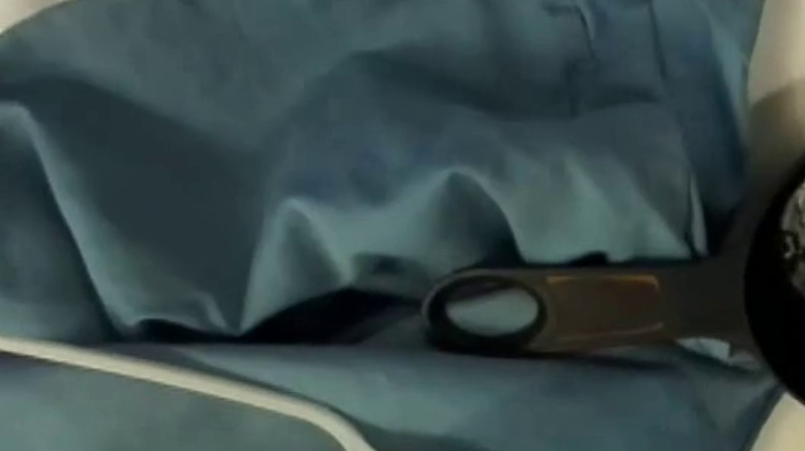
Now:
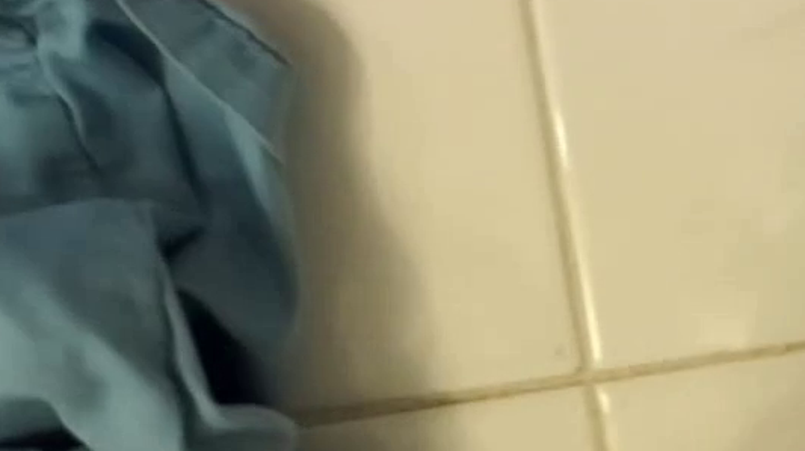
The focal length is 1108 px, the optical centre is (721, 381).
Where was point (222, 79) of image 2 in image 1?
[724, 10]
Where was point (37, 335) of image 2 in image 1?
[622, 212]
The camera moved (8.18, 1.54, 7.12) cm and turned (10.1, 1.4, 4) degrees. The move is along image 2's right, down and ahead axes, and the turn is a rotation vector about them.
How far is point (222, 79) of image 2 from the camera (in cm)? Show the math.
Match in image 1: (724, 10)
Lens distortion: small
With the camera's turn undone = (724, 10) rotated by (-10.1, -1.4, -4) degrees = (679, 218)
Shift in x = 679 - 222 = 457 px
Pixels from centre = 679 - 721 = -42 px
Depth = (focal length × move right - pixels from centre × move ahead) / shift = (1108 × 8.18 - (-42) × 7.12) / 457 = (9063.44 - (-299.04)) / 457 = 9362.48 / 457 = 20.5 cm
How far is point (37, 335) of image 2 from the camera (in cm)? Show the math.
Match in image 1: (622, 212)
Lens distortion: small
With the camera's turn undone = (622, 212) rotated by (-10.1, -1.4, -4) degrees = (591, 416)
Shift in x = 591 - 37 = 554 px
Pixels from centre = 591 - 721 = -130 px
Depth = (focal length × move right - pixels from centre × move ahead) / shift = (1108 × 8.18 - (-130) × 7.12) / 554 = (9063.44 - (-925.6)) / 554 = 9989.04 / 554 = 18.0 cm
